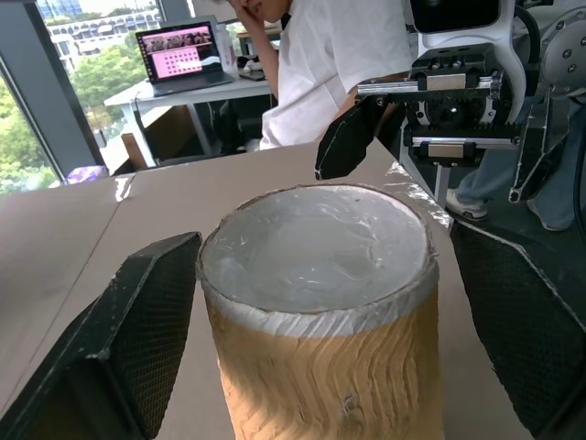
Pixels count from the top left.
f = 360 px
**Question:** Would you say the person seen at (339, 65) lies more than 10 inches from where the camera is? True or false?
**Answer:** true

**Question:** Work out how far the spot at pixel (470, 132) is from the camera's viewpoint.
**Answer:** It's about 7.4 inches away.

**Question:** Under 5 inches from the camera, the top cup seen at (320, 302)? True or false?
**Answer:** true

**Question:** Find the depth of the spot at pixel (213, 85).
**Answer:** That's 44.5 inches.

